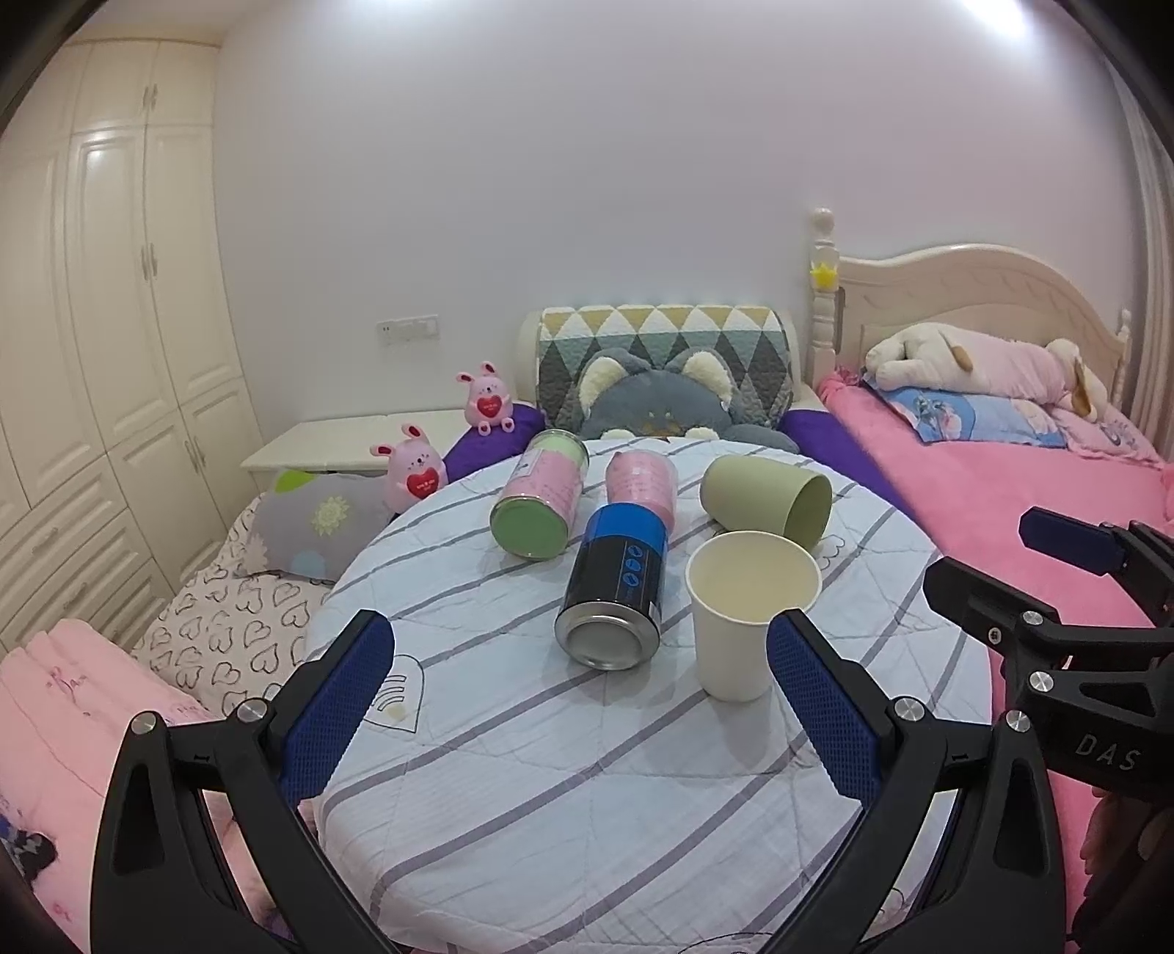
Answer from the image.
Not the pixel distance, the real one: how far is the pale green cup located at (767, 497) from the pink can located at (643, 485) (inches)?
Approximately 4.1 in.
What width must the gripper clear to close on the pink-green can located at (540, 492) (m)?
Looks like 0.064 m.
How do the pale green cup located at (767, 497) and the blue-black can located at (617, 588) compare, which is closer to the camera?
The blue-black can is nearer the lens.
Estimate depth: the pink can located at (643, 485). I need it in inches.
It's about 14.7 in away.
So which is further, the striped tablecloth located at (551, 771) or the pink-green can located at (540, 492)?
The pink-green can is further.
